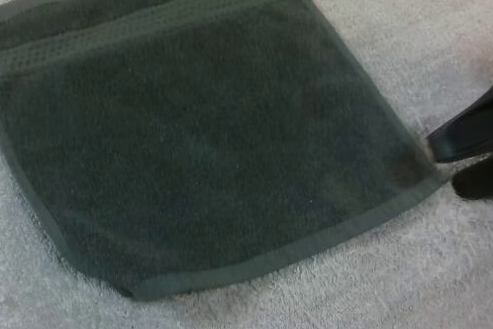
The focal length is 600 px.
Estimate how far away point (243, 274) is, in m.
0.409
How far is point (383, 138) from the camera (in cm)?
46.0
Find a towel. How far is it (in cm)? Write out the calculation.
Pixel: (190, 142)
Endpoints: (18, 185), (344, 45)
Size in the image = √((344 − 18)² + (185 − 45)²) = 355 px
Real size ≈ 27.1 cm
Distance from the camera = focal length × real size ÷ size in the image = 600 × 27.1 ÷ 355 = 45.8 cm
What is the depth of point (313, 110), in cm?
45.7
